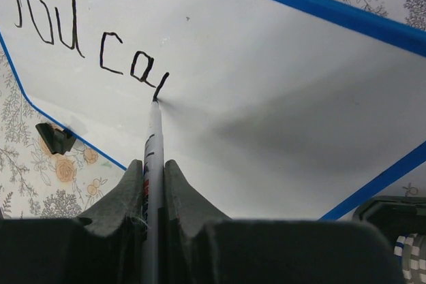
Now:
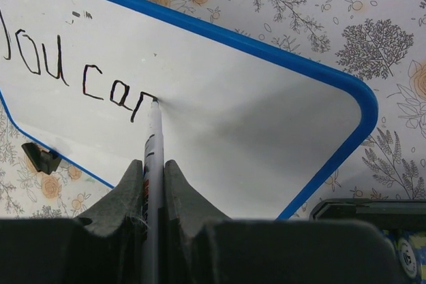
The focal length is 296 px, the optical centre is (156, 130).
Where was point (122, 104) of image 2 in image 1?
[144, 80]
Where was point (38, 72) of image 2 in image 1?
[51, 42]
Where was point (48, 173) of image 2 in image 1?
[62, 153]
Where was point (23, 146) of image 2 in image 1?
[37, 126]
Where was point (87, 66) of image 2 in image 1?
[105, 34]
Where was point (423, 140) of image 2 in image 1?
out of view
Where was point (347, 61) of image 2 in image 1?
hidden
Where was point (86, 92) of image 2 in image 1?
[103, 66]
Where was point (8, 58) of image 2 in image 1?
[19, 25]
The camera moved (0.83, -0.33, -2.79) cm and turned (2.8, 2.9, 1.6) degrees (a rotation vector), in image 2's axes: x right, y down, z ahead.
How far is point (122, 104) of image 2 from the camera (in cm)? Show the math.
Same point in image 1: (144, 80)
Lens distortion: small
With the camera's turn undone = (144, 80) rotated by (-2.8, -2.9, -1.6) degrees = (128, 95)
Parallax in y = 95 - 104 = -9 px, too small to triangulate
Depth by eye ~ 21.6 cm
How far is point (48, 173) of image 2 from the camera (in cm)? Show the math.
Same point in image 1: (62, 153)
Lens distortion: small
With the camera's turn undone = (62, 153) rotated by (-2.8, -2.9, -1.6) degrees = (46, 171)
Parallax in x = 46 - 48 = -2 px, too small to triangulate
Depth by eye ~ 36.8 cm
